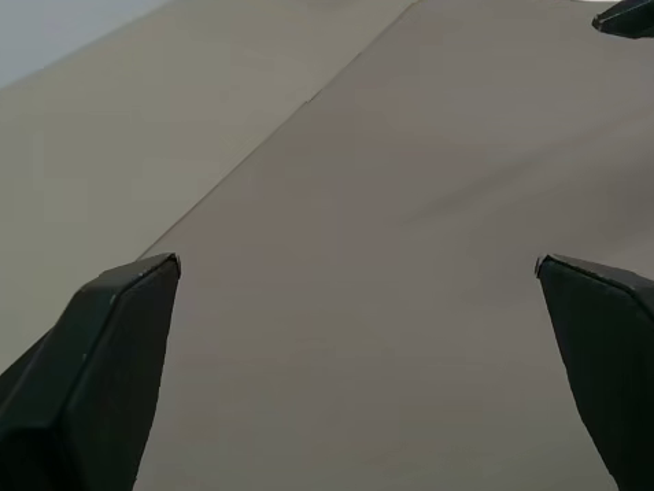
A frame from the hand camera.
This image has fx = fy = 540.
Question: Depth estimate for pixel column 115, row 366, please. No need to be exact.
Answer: 69 millimeters

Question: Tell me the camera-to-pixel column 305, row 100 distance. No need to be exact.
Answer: 542 millimeters

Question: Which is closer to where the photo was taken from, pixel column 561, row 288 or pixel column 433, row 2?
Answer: pixel column 561, row 288

